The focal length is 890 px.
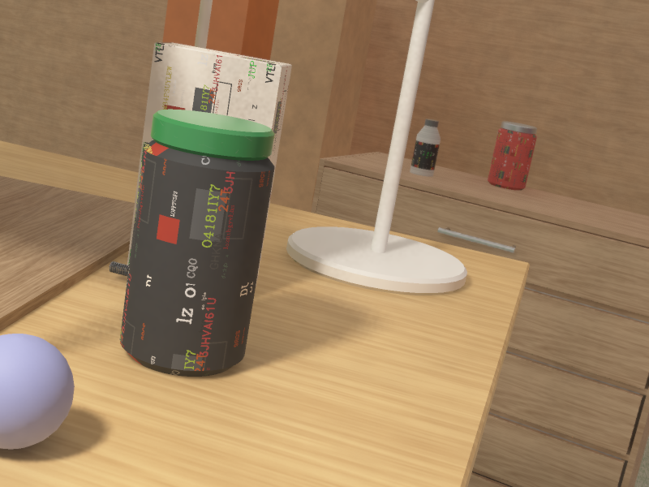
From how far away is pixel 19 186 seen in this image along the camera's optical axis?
2.653ft

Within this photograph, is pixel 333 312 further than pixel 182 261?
Yes

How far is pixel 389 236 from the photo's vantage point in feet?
2.767

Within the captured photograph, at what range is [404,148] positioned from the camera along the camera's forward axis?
2.474 feet

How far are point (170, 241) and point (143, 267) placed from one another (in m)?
0.024

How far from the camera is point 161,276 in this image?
0.466 meters

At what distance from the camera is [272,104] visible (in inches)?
23.44

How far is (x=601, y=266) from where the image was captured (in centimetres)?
169.2

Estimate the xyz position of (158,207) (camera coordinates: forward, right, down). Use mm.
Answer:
(461, -86, -19)

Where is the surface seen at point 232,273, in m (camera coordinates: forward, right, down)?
(0.473, -0.049, 0.016)

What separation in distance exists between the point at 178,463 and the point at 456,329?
0.304 metres

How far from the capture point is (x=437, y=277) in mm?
728

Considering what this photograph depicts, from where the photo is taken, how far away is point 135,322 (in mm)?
481

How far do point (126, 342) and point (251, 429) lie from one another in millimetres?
97

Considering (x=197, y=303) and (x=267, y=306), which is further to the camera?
(x=267, y=306)

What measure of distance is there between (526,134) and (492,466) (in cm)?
71.5
